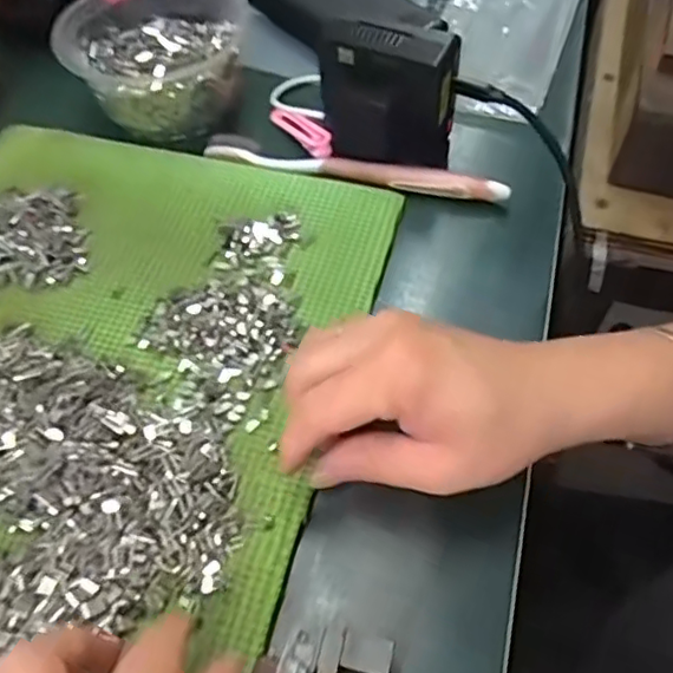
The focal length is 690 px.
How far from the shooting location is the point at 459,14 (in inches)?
20.80

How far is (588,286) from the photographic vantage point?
439 mm

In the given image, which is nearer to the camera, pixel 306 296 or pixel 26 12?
pixel 306 296

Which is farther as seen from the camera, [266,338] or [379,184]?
[379,184]

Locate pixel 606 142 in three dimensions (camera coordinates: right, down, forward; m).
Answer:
(0.185, -0.133, 0.465)

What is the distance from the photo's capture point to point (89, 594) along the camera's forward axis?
0.276 meters

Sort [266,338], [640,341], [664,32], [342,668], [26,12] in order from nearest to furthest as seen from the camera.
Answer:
1. [342,668]
2. [640,341]
3. [266,338]
4. [664,32]
5. [26,12]

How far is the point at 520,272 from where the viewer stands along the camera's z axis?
37.5cm

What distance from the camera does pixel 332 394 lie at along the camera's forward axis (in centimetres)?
25.3

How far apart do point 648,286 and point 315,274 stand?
0.215 meters

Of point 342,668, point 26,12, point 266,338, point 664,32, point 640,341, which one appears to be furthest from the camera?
point 26,12

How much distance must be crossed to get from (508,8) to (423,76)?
0.668 ft

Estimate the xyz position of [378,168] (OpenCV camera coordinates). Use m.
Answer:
(0.025, -0.102, 0.415)

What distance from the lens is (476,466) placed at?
0.852ft

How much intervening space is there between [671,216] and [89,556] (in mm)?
370

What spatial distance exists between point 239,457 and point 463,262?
0.164 meters

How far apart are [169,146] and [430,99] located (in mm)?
168

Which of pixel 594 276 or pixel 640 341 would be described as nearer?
pixel 640 341

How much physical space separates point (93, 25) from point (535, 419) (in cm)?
38.7

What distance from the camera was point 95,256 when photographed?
1.275 ft

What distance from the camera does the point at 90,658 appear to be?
218mm

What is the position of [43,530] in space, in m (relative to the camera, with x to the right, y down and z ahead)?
(-0.118, 0.078, 0.281)

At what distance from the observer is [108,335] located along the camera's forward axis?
0.353 metres
